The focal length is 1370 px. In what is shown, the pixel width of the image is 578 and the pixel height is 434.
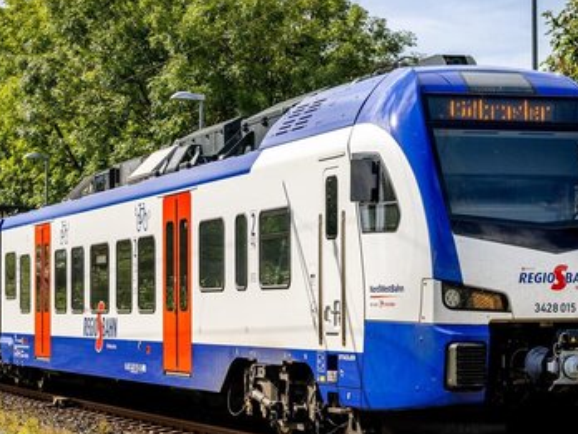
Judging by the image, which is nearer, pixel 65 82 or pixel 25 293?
pixel 25 293

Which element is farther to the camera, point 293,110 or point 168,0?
point 168,0

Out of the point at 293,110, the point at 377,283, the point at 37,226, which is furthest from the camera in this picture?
the point at 37,226

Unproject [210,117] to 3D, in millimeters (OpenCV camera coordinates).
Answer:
(-2249, -2840, 38946)

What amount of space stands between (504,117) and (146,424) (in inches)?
294

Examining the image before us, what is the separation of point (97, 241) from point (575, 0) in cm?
1195

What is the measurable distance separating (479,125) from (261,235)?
3.08 meters

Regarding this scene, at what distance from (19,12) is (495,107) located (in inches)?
1754

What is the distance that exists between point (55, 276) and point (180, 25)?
19606mm

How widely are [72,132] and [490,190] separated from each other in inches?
1357

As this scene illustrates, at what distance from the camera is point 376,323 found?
38.5 ft

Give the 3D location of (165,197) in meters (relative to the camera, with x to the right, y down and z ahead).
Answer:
(-1.52, -0.25, 16.81)

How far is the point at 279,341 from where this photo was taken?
13540mm

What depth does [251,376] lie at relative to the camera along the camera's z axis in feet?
47.1

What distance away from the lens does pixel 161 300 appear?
54.7ft

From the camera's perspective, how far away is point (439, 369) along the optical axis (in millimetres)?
11061

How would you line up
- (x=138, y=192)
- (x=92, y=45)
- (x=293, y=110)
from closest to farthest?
(x=293, y=110) < (x=138, y=192) < (x=92, y=45)

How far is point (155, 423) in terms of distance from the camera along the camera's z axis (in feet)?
57.6

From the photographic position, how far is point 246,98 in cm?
3894

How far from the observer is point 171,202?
653 inches

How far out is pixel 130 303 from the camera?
17.7m

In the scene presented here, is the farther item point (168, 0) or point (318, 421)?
point (168, 0)

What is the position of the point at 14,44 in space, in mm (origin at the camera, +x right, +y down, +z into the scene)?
(-10840, -6812, 53794)
